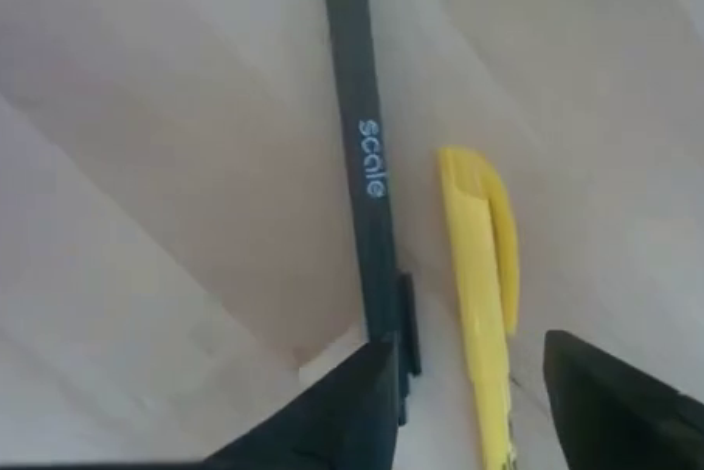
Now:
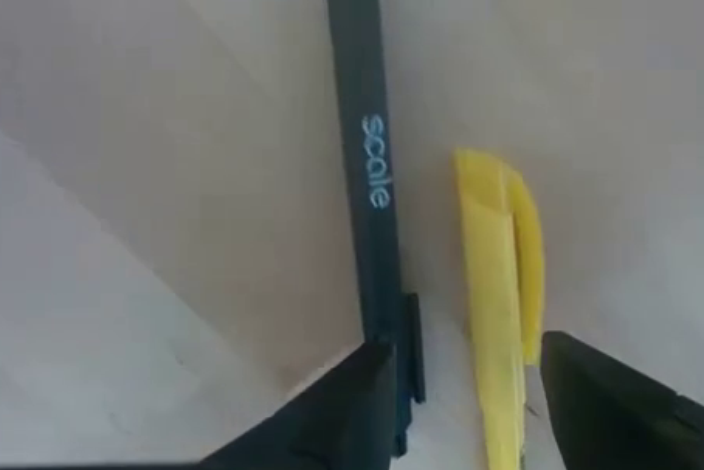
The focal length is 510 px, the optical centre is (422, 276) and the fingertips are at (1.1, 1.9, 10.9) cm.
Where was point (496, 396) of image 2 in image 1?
[485, 370]
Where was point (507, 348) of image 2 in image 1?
[491, 324]
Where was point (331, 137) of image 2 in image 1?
[331, 137]
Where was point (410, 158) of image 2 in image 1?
[400, 155]
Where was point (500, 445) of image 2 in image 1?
[489, 414]
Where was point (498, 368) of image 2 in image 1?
[485, 344]
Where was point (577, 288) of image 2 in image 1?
[551, 269]
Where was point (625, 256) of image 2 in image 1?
[589, 238]
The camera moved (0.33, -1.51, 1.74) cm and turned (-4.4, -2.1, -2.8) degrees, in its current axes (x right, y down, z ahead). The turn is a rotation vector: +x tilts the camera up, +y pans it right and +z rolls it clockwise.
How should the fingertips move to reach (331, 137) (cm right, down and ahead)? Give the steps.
In image 1: (331, 137)
Lens distortion: small
Without the rotation = (331, 137) rotated by (4.4, 2.1, 2.8) degrees = (356, 91)
Shift in y = 91 - 137 = -46 px
Pixels from centre = 91 - 276 = -185 px
Depth = (focal length × move down - pixels from centre × move ahead) / shift = (510 × (-1.51) - (-185) × 1.74) / (-46) = (-770.1 - (-321.9)) / (-46) = -448.2 / (-46) = 9.7 cm
Right of the camera = (x - centre x) × depth / focal length = (331 - 422) × 9.7 / 510 = -1.7 cm
Down from the camera = (y - centre y) × depth / focal length = (137 - 276) × 9.7 / 510 = -2.6 cm
Offset = (right, down, depth) - fingertips = (-1.7, -2.6, 9.7) - (1.1, 1.9, 10.9) = (-2.8, -4.5, -1.2) cm
Between the fingers? no
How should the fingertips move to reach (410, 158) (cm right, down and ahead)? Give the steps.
In image 1: (400, 155)
Lens distortion: small
Without the rotation = (400, 155) rotated by (4.4, 2.1, 2.8) degrees = (425, 112)
Shift in y = 112 - 158 = -46 px
Pixels from centre = 112 - 276 = -164 px
Depth = (focal length × move down - pixels from centre × move ahead) / shift = (510 × (-1.51) - (-164) × 1.74) / (-46) = (-770.1 - (-285.36)) / (-46) = -484.74 / (-46) = 10.5 cm
Right of the camera = (x - centre x) × depth / focal length = (410 - 422) × 10.5 / 510 = -0.2 cm
Down from the camera = (y - centre y) × depth / focal length = (158 - 276) × 10.5 / 510 = -2.4 cm
Offset = (right, down, depth) - fingertips = (-0.2, -2.4, 10.5) - (1.1, 1.9, 10.9) = (-1.3, -4.3, -0.4) cm
Between the fingers? no
